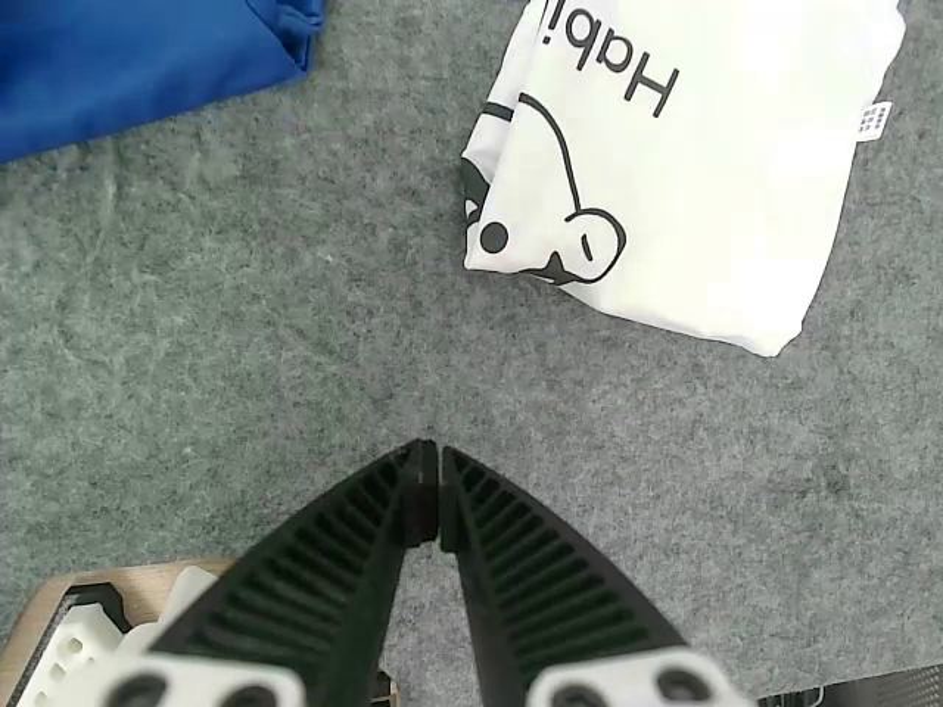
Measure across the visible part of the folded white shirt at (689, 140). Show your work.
True size: about 14.1 cm
Edges: (492, 87), (847, 183)
Size in the image = sqrt((847 - 492)^2 + (183 - 87)^2) = 368 px
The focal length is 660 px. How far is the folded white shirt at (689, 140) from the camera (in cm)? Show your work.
Depth = focal length * true size / size in the image = 660 * 14.1 / 368 = 25.3 cm
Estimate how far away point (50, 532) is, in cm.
23.5
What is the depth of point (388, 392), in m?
0.257
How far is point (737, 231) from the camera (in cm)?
24.9
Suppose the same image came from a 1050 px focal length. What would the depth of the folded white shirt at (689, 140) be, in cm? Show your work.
Depth = focal length * true size / size in the image = 1050 * 14.1 / 368 = 40.2 cm
